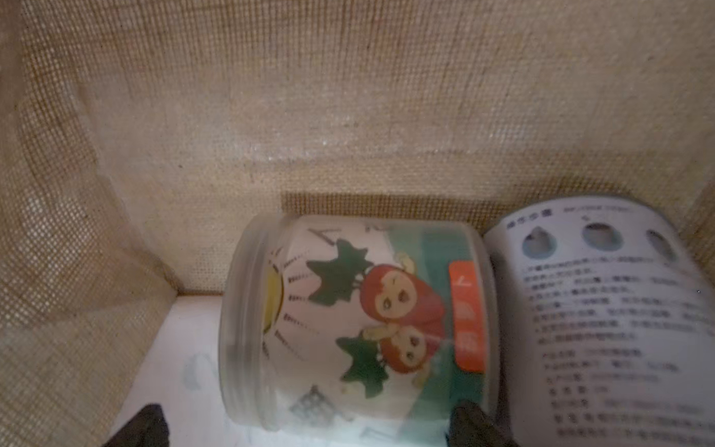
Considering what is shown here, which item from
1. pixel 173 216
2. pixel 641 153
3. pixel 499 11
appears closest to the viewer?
pixel 499 11

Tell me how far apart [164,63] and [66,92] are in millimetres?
42

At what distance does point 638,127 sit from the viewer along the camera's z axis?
127mm

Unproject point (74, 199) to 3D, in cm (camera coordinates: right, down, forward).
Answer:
(-12.0, -1.0, 12.9)

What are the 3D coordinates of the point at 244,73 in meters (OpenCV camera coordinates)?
(-0.040, -0.050, 0.118)

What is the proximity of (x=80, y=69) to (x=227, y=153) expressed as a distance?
0.06 meters

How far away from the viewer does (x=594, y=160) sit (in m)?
0.14

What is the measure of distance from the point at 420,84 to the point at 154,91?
3.82 inches

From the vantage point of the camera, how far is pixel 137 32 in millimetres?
108

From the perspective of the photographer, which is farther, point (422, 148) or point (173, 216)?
point (173, 216)

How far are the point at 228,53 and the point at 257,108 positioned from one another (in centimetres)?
2.0

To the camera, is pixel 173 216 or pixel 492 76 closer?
pixel 492 76

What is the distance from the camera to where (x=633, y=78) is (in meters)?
0.12

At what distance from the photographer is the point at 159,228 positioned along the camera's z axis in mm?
164

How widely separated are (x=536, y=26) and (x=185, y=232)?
0.16m

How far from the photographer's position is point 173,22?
10.7 centimetres

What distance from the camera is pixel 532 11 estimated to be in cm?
10.8

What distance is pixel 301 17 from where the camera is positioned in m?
0.11

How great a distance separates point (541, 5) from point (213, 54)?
102 millimetres

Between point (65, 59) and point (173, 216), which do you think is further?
point (173, 216)

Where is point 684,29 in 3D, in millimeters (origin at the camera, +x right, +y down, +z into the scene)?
(89, -50, 110)

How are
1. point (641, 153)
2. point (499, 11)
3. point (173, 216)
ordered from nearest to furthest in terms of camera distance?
point (499, 11), point (641, 153), point (173, 216)

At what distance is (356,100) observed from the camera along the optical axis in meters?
0.12
